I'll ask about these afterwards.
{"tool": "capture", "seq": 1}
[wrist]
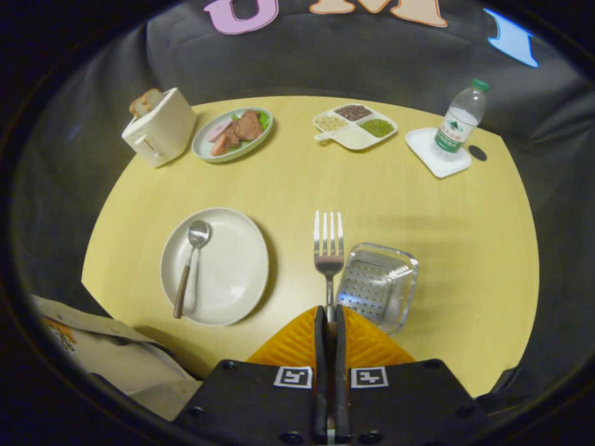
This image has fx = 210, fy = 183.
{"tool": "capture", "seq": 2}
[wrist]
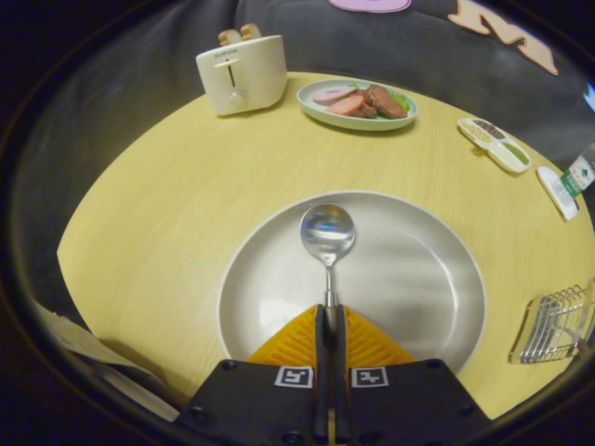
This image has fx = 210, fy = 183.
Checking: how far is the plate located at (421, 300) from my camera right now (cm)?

It's about 14.7 cm away.

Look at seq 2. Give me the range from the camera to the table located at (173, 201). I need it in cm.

I'd estimate 24.8 cm.

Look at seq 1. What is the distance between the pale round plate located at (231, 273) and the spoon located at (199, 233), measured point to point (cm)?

Looks like 10.5 cm.

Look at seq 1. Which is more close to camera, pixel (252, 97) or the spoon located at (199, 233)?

The spoon located at (199, 233) is nearer the lens.

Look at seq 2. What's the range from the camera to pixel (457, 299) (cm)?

About 13.5 cm.

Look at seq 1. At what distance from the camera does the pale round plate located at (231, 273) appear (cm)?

I'd estimate 32.7 cm.

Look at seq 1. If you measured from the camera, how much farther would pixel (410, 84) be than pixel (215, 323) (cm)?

It's 15.7 cm deeper.

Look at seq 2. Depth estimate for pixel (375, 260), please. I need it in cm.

It's 17.2 cm away.

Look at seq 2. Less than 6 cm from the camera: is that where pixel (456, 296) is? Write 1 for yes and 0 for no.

0

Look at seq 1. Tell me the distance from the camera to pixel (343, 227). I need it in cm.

I'd say 33.6 cm.

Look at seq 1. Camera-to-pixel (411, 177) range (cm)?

Depth: 34.9 cm.

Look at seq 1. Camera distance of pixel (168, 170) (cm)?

The depth is 49.3 cm.

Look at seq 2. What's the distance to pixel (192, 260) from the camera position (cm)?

20.1 cm from the camera.

